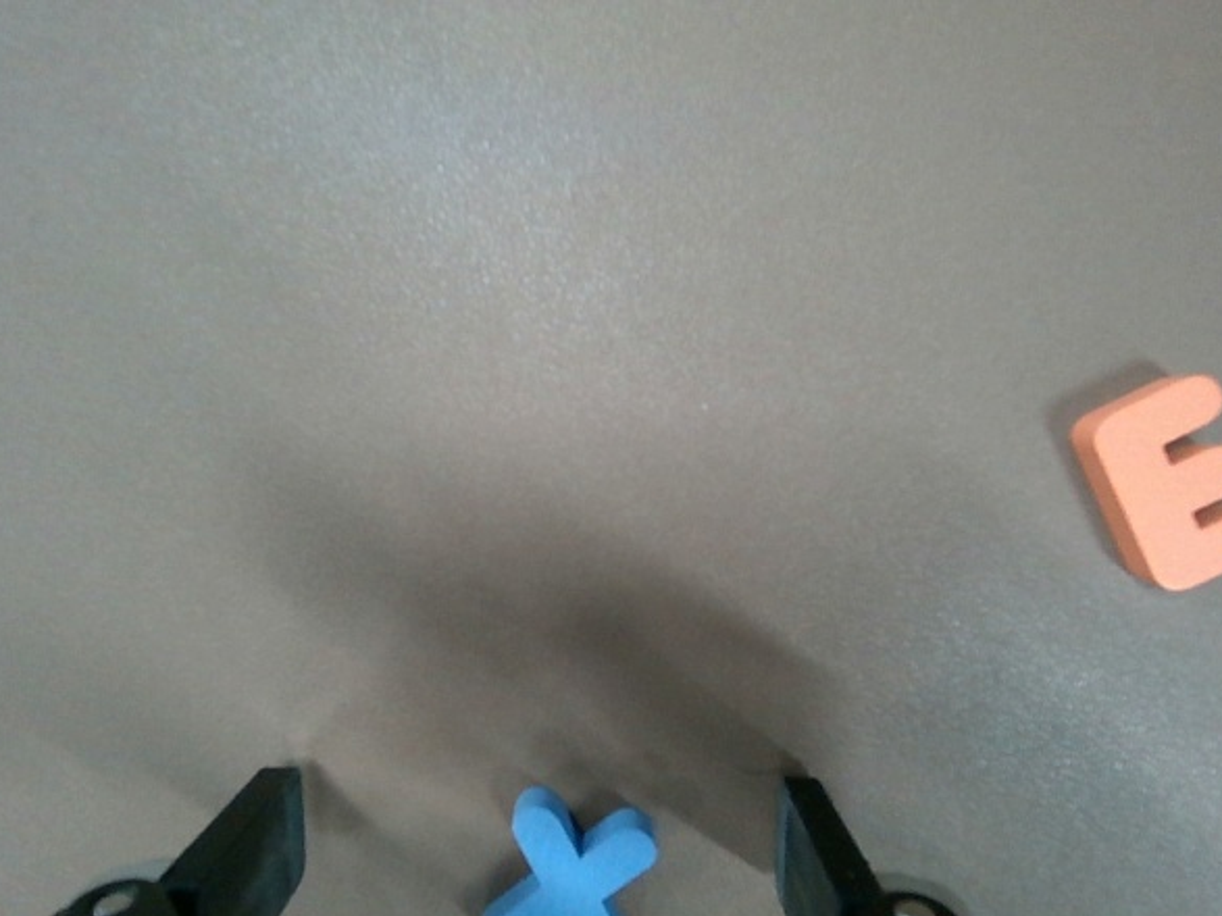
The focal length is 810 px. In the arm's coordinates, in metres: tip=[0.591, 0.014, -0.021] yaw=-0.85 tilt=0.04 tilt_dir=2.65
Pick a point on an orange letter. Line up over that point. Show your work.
Orange letter: pixel (1160, 488)
Where the gripper would land: (540, 813)
Offset right in the picture ≈ 0.103 m
Offset up in the picture ≈ 0.068 m
Picture right, in the arm's axes = (cos(yaw), sin(yaw)) = (cos(-0.85), sin(-0.85)) = (0.660, -0.751)
Picture up, in the arm's axes = (-sin(yaw), cos(yaw)) = (0.751, 0.660)
Move = offset right * picture right + offset up * picture up = 0.103 * (0.660, -0.751) + 0.068 * (0.751, 0.660) = (0.119, -0.032) m
New position = tip + move = (0.591, 0.014) + (0.119, -0.032) = (0.710, -0.018) m
Distance to move = sqrt(0.119^2 + (-0.032)^2) = 0.123 m
Lined up before the move (within 0.02 m)? 0.123 >= 0.02, so no
